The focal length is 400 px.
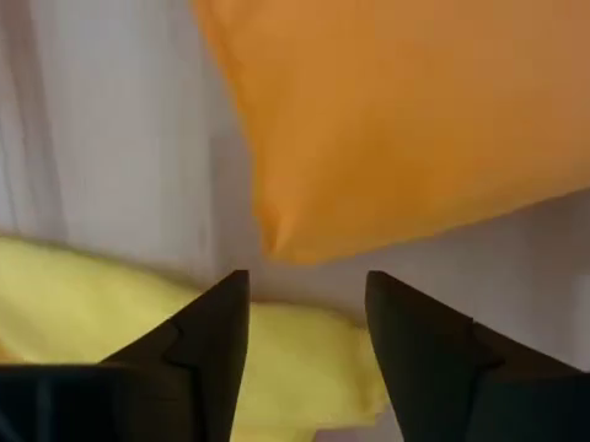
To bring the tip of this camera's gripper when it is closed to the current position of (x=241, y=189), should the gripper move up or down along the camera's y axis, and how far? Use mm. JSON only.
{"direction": "up", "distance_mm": 33}

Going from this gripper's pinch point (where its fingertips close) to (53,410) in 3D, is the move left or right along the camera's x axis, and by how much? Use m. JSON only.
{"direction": "left", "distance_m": 0.027}

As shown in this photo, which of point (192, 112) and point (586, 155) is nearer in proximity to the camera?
point (586, 155)

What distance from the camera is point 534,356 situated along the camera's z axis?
0.06m

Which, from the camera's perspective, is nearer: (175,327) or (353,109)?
(175,327)

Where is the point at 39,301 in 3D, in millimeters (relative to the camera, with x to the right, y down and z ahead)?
(-141, 45, 213)

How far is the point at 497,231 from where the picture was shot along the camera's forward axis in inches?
5.09

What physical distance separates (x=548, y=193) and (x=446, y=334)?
7.6cm

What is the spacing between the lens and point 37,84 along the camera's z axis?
0.20 m

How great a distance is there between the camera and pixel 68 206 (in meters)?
0.21

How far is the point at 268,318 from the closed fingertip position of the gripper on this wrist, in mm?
51

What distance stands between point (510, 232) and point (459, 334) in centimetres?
7.2

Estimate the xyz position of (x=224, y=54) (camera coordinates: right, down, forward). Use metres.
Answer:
(-0.028, -0.065, 0.155)

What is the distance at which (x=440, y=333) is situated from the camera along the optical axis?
0.07 meters

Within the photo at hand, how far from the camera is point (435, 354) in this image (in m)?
0.07

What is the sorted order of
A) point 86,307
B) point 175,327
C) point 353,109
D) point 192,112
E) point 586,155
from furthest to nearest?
1. point 86,307
2. point 192,112
3. point 353,109
4. point 586,155
5. point 175,327

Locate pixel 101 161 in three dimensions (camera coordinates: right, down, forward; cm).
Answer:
(-9.6, -2.9, 19.2)

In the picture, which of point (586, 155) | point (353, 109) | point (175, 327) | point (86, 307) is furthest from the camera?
point (86, 307)

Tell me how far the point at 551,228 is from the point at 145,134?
162 millimetres

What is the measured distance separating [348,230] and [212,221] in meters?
0.06

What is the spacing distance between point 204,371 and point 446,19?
0.12 m

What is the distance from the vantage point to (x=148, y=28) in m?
0.17

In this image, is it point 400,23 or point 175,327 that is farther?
point 400,23

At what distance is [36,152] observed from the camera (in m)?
0.21

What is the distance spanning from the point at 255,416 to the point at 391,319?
92mm

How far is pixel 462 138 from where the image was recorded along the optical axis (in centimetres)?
12.7

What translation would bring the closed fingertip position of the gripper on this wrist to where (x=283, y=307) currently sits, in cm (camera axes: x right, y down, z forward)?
(-1.1, 1.5, 5.0)
